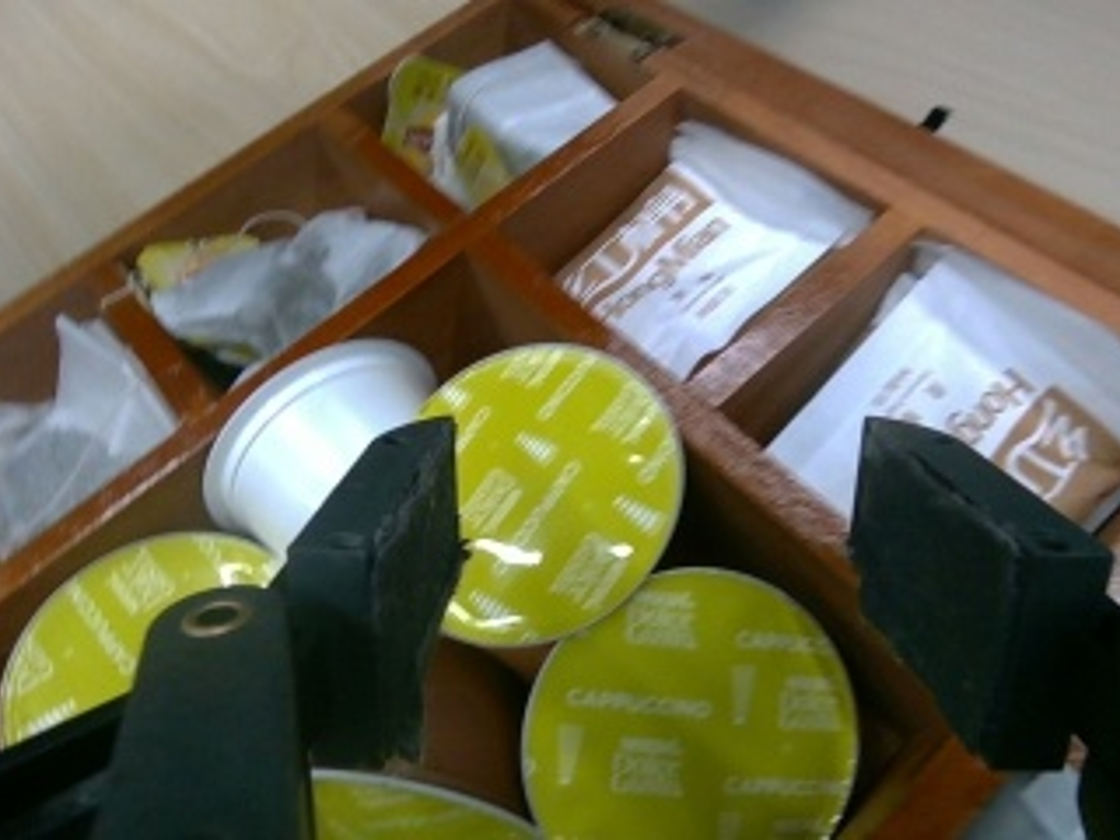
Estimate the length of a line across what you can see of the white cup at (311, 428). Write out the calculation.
Actual size: about 5.0 cm
Edges: (220, 525), (394, 342)
Size in pixels = sqrt((394 - 220)^2 + (525 - 342)^2) = 253 px
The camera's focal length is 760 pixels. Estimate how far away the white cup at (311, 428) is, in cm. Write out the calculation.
Distance from the camera = focal length * actual size / size in pixels = 760 * 5.0 / 253 = 15.0 cm
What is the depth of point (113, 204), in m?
0.261
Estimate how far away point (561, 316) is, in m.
0.143
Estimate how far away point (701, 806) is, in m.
0.110
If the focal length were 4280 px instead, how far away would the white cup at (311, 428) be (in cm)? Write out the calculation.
Distance from the camera = focal length * actual size / size in pixels = 4280 * 5.0 / 253 = 84.6 cm
